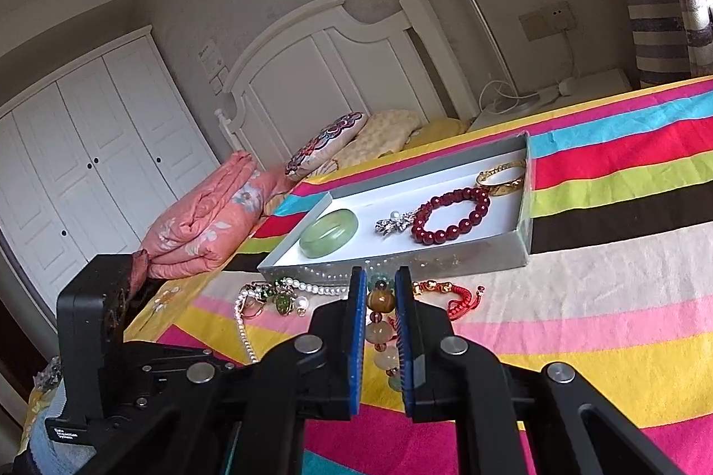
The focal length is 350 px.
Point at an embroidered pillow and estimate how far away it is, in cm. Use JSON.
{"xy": [344, 128], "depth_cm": 120.0}
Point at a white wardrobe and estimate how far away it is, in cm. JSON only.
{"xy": [86, 156], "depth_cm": 165.7}
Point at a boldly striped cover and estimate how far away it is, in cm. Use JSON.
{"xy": [660, 315], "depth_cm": 12.8}
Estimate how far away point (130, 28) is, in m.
2.127
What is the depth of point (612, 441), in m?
0.041
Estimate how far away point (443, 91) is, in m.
1.188
